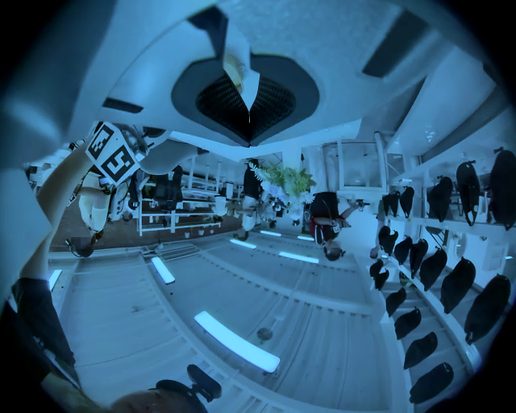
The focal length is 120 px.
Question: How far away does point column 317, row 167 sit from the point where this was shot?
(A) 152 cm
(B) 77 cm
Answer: (A) 152 cm

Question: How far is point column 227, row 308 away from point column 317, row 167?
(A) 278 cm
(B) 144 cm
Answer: (A) 278 cm

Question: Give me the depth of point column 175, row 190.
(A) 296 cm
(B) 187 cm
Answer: (B) 187 cm

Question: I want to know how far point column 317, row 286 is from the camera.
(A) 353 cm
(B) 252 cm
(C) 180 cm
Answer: (B) 252 cm

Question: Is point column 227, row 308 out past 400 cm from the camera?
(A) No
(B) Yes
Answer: (A) No

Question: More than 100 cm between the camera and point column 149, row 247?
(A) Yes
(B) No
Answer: (A) Yes

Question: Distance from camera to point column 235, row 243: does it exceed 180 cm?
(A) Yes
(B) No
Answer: (A) Yes

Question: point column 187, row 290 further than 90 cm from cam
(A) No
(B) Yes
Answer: (B) Yes

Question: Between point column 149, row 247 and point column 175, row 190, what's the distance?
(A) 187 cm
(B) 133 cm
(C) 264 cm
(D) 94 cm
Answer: (C) 264 cm

